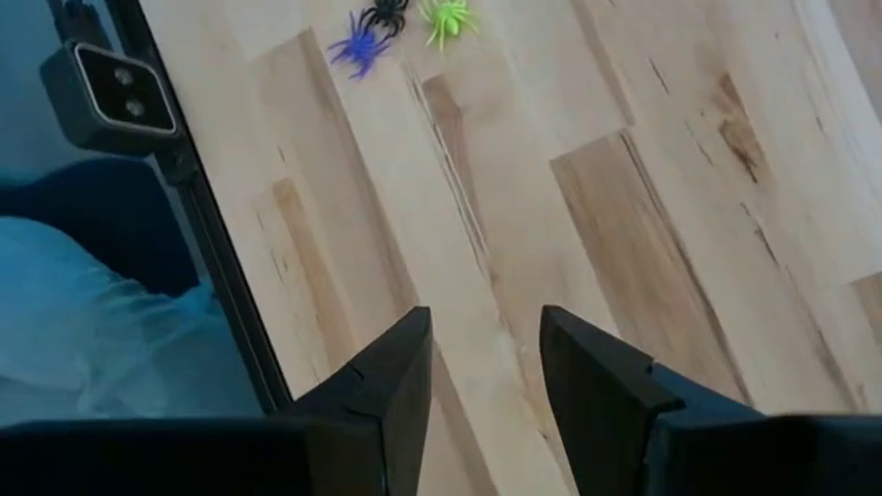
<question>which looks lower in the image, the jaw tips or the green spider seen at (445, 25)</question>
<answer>The jaw tips are lower in the image.</answer>
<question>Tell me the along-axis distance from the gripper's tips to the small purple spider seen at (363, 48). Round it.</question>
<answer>17 centimetres forward.</answer>
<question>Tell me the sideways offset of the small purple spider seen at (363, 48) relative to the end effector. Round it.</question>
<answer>Estimate: 6 centimetres to the left.</answer>
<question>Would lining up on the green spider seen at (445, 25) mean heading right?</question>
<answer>nope</answer>
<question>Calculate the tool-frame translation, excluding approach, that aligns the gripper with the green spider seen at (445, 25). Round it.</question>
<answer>The gripper should go 1 centimetre to the left and 8 centimetres up.</answer>
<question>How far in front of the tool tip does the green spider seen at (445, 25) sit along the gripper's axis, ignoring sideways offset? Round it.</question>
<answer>Something like 16 centimetres.</answer>
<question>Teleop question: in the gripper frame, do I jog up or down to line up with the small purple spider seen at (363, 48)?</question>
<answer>Move the gripper up.</answer>
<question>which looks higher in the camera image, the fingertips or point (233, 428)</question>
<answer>In the camera image, the fingertips appear higher than point (233, 428).</answer>
